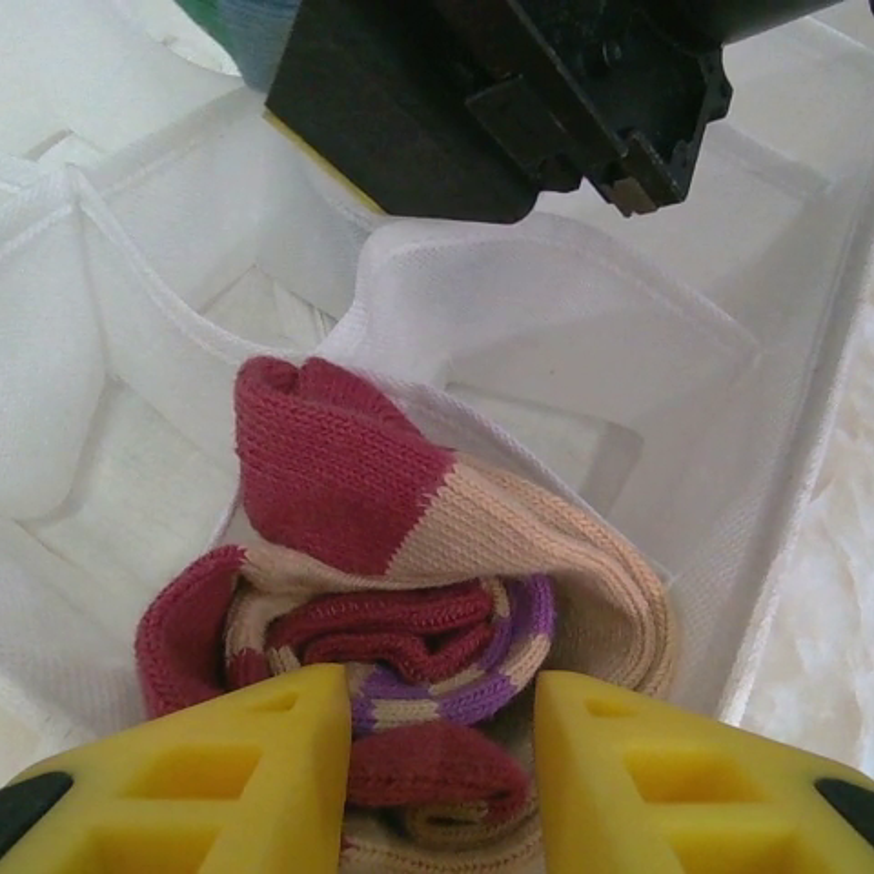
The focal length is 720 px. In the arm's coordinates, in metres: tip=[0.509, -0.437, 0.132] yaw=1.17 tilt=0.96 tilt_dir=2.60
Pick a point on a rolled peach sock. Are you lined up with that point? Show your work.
Rolled peach sock: at (410, 601)
Going straight down, the gripper lands at: (439, 706)
Gap right in the picture ≈ -0.004 m
Gap up in the picture ≈ 0.015 m
Picture right, in the arm's axes = (cos(yaw), sin(yaw)) = (cos(1.17), sin(1.17)) = (0.390, 0.921)
Picture up, in the arm's axes = (-sin(yaw), cos(yaw)) = (-0.921, 0.390)
Move = gap right * picture right + gap up * picture up = -0.004 * (0.390, 0.921) + 0.015 * (-0.921, 0.390) = (-0.015, 0.002) m
New position = tip + move = (0.509, -0.437) + (-0.015, 0.002) = (0.494, -0.435) m
Length of the move = sqrt((-0.015)^2 + 0.002^2) = 0.015 m
Lined up (within 0.02 m)? 0.015 < 0.02, so yes
